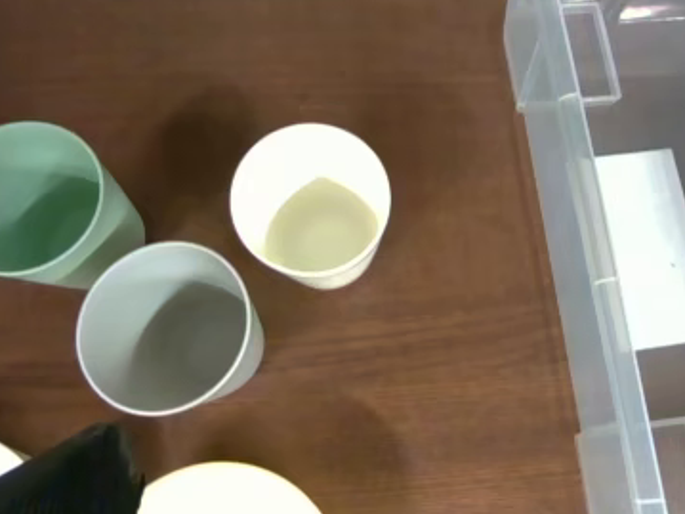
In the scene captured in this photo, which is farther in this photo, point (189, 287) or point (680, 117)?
point (680, 117)

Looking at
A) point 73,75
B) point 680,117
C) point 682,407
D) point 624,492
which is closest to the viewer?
point 624,492

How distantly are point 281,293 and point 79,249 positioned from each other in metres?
0.115

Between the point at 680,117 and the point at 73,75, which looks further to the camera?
the point at 73,75

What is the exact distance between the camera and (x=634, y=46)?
40.0 centimetres

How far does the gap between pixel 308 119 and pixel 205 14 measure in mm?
108

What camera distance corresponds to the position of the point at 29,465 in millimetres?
83

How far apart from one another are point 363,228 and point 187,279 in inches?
3.98

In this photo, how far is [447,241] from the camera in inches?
14.94

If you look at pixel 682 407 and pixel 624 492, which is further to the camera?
pixel 682 407

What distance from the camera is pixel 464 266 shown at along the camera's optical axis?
37.4 centimetres

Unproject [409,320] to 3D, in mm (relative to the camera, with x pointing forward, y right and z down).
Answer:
(369, 41, 37)

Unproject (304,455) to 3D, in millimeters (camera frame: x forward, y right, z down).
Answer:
(356, -20, 110)

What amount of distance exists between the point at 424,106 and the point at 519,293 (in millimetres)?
138

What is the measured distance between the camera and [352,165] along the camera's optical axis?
1.098 feet

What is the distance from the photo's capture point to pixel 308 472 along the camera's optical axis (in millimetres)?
353

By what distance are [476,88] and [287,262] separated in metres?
0.170

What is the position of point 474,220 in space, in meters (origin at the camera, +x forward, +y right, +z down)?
(0.381, 0.083, -0.023)

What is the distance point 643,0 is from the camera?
0.392 m

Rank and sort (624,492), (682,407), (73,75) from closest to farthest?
(624,492) < (682,407) < (73,75)

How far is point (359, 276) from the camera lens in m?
0.377

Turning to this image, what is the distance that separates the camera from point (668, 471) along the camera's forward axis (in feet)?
1.091

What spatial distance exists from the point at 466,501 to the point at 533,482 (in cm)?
3.9
